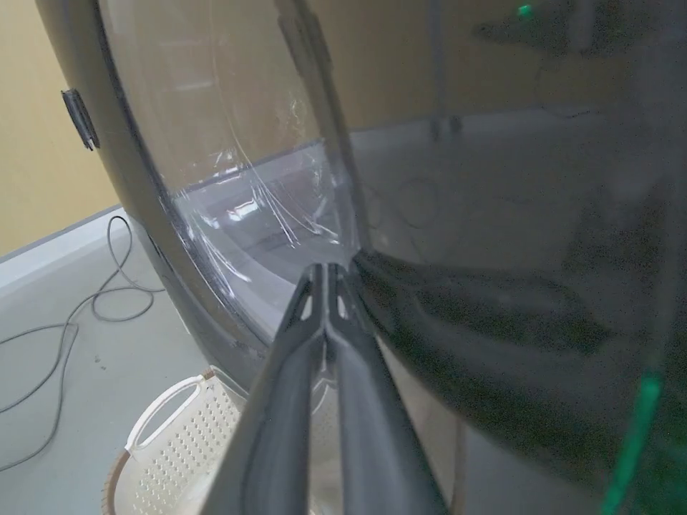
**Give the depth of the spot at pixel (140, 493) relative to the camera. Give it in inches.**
16.3 in

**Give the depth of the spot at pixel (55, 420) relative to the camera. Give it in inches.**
21.9 in

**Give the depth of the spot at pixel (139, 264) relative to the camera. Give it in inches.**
34.6 in

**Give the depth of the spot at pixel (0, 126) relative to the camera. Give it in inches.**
28.2 in

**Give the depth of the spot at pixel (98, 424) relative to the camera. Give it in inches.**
21.8 in

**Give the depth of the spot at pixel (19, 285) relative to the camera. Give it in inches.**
32.2 in

